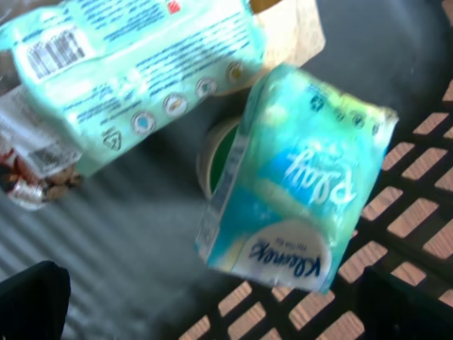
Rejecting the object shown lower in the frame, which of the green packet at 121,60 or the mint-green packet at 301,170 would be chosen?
the green packet
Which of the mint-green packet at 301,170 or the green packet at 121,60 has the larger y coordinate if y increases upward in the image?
the green packet
